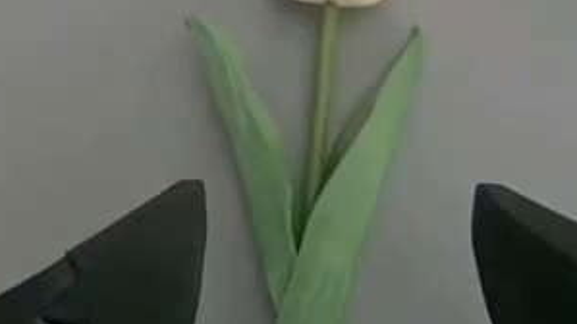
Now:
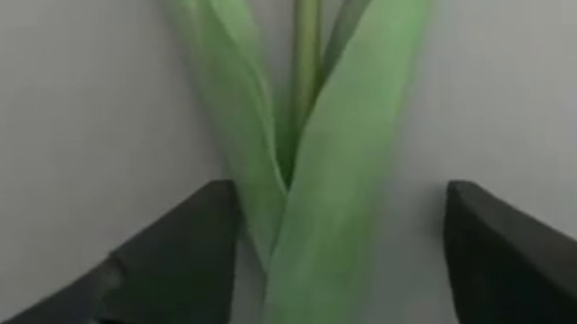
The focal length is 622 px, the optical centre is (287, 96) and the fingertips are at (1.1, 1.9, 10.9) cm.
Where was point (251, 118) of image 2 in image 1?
[276, 203]
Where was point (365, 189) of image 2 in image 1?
[352, 252]
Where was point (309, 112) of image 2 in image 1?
[316, 200]
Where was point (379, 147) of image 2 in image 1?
[363, 223]
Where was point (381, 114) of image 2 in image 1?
[365, 203]
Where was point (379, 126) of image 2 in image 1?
[363, 210]
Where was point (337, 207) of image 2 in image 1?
[331, 266]
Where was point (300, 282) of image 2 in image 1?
[302, 318]
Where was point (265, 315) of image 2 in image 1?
out of view
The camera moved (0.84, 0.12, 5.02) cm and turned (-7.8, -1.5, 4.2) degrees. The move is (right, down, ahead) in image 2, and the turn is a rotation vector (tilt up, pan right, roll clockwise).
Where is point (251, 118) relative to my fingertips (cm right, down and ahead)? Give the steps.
Same point in image 1: (276, 203)
Lens distortion: small
With the camera's turn undone = (276, 203) rotated by (7.8, 1.5, -4.2) degrees = (297, 117)
Shift in x = 297 - 251 = 46 px
Pixels from centre = 297 - 287 = 10 px
Depth = (focal length * move right - pixels from centre * move ahead) / shift = (622 * 0.84 - 10 * 5.02) / 46 = (522.48 - 50.2) / 46 = 472.28 / 46 = 10.3 cm
Right of the camera = (x - centre x) * depth / focal length = (251 - 287) * 10.3 / 622 = -0.6 cm
Down from the camera = (y - centre y) * depth / focal length = (118 - 96) * 10.3 / 622 = 0.4 cm
From the fingertips = (right, down, depth) - fingertips = (-0.6, 0.4, 10.3) - (1.1, 1.9, 10.9) = (-1.7, -1.5, -0.6) cm
Between the fingers? maybe
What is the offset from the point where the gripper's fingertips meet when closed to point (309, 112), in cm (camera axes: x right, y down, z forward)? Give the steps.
Same point in image 1: (316, 200)
Lens distortion: small
With the camera's turn undone = (316, 200) rotated by (7.8, 1.5, -4.2) degrees = (336, 112)
Shift in x = 336 - 309 = 27 px
Pixels from centre = 336 - 287 = 49 px
Depth = (focal length * move right - pixels from centre * move ahead) / shift = (622 * 0.84 - 49 * 5.02) / 27 = (522.48 - 245.98) / 27 = 276.5 / 27 = 10.2 cm
Right of the camera = (x - centre x) * depth / focal length = (309 - 287) * 10.2 / 622 = 0.4 cm
Down from the camera = (y - centre y) * depth / focal length = (112 - 96) * 10.2 / 622 = 0.3 cm
From the fingertips = (right, down, depth) - fingertips = (0.4, 0.3, 10.2) - (1.1, 1.9, 10.9) = (-0.7, -1.6, -0.7) cm
Between the fingers? maybe
